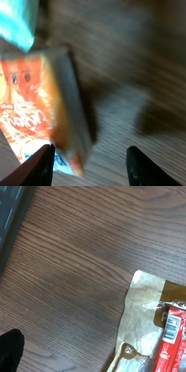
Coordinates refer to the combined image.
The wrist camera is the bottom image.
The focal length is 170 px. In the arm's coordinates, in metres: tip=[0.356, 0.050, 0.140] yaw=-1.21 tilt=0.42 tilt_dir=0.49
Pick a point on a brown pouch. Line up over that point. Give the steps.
Brown pouch: pixel (145, 310)
Going straight down, the gripper lands at: (114, 298)
Gap right in the image: about 0.042 m
Gap up in the image: about -0.015 m
Image right, in the arm's axes = (cos(yaw), sin(yaw)) = (cos(-1.21), sin(-1.21)) = (0.353, -0.936)
Image up, in the arm's axes = (-sin(yaw), cos(yaw)) = (0.936, 0.353)
Move = gap right * image right + gap up * image up = 0.042 * (0.353, -0.936) + (-0.015) * (0.936, 0.353) = (0.001, -0.045) m
Target = tip + move = (0.356, 0.050) + (0.001, -0.045) = (0.357, 0.005) m
Distance to move = sqrt(0.001^2 + (-0.045)^2) = 0.045 m
Lined up before moving (within 0.02 m)? 0.045 >= 0.02, so no
